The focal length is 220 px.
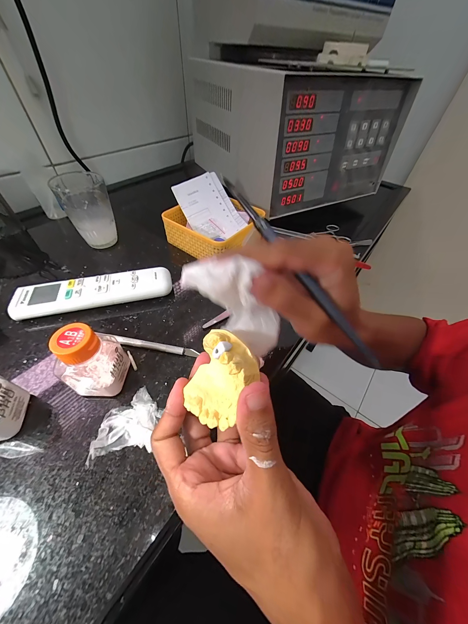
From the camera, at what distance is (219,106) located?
44.7cm

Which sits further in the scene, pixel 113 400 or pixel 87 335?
pixel 113 400

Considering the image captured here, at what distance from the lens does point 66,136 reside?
0.469 meters

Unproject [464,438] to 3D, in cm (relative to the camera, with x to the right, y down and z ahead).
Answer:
(21.1, 11.6, 20.5)

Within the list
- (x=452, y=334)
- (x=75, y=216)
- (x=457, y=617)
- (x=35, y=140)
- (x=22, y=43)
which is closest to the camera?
(x=457, y=617)

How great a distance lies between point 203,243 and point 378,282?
0.993 metres

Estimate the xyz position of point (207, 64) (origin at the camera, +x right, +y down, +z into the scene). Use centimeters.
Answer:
(-5.2, -49.5, 44.7)

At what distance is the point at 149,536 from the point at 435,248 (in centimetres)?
119.7

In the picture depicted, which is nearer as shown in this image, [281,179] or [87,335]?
[87,335]

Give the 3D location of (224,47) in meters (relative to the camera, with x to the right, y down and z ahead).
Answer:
(-0.019, -0.556, 0.470)

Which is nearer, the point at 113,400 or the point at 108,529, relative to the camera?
the point at 108,529

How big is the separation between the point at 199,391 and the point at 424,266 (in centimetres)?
118.5

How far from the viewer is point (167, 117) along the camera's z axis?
76.2 centimetres

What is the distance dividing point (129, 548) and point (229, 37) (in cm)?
77.3

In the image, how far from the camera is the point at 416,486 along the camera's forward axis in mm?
219

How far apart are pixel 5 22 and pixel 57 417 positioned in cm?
59.4

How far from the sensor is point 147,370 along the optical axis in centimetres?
23.2

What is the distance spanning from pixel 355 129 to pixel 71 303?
558 mm

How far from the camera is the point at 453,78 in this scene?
53.9cm

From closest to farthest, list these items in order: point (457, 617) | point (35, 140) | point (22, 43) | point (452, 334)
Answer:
point (457, 617) → point (452, 334) → point (22, 43) → point (35, 140)

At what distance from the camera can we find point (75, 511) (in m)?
0.160

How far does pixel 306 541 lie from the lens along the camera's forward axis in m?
0.104

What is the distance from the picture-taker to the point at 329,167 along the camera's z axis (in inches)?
17.13
